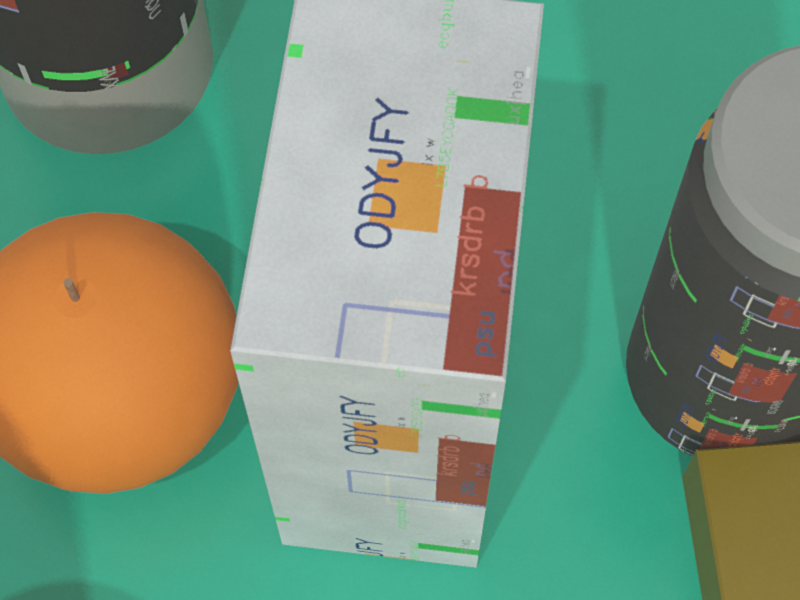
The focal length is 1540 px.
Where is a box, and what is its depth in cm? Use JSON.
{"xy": [388, 271], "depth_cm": 34.4}
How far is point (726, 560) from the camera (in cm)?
44.7
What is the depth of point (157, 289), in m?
0.434
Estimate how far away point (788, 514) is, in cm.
45.2
